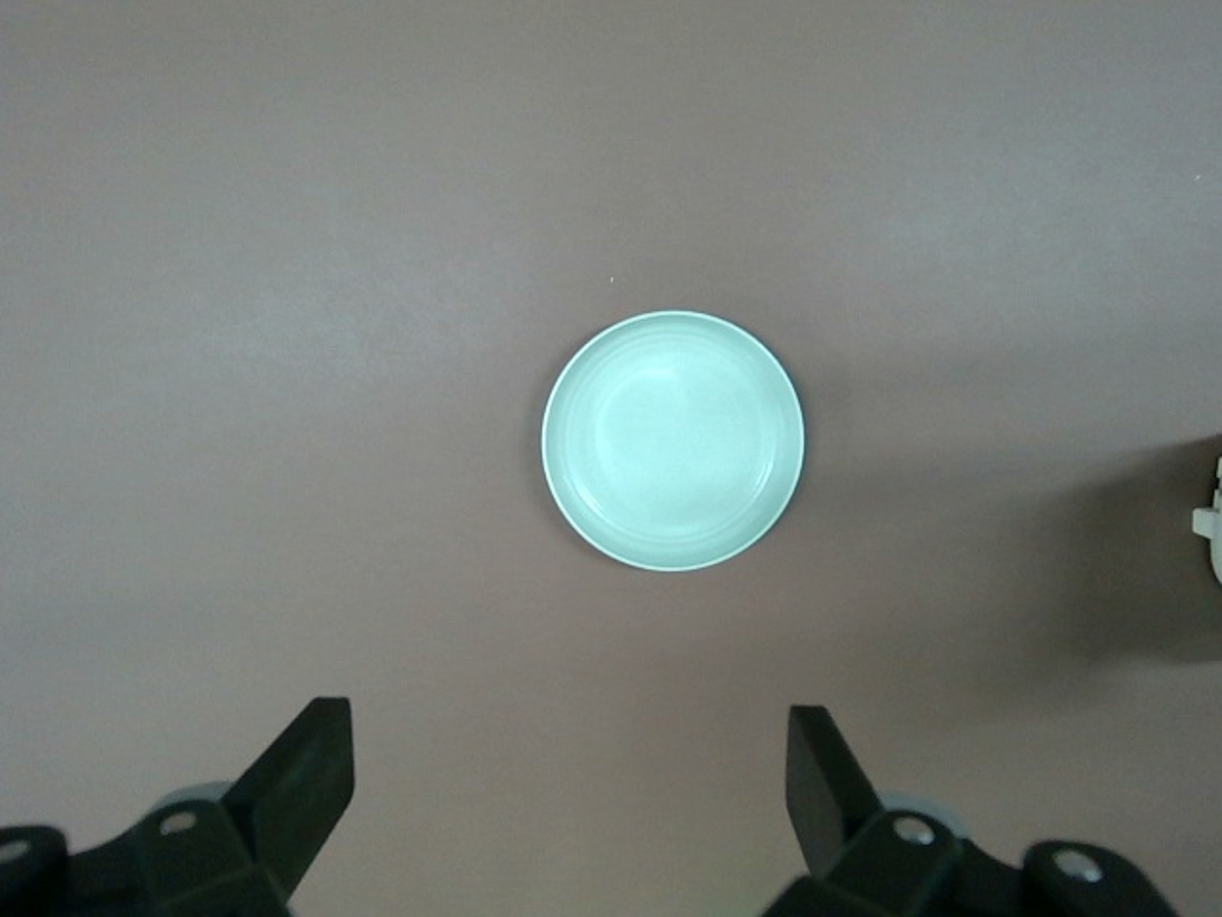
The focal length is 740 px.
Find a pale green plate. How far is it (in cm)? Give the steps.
Pixel: (673, 421)
Endpoints: (543, 441), (802, 441)
Apparent size = 802 - 543 = 259 px
Physical size ≈ 18.5 cm
Distance from the camera = focal length × physical size / apparent size = 740 × 18.5 / 259 = 52.9 cm
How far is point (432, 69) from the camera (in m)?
0.510
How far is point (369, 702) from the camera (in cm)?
58.8
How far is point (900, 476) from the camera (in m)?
0.543
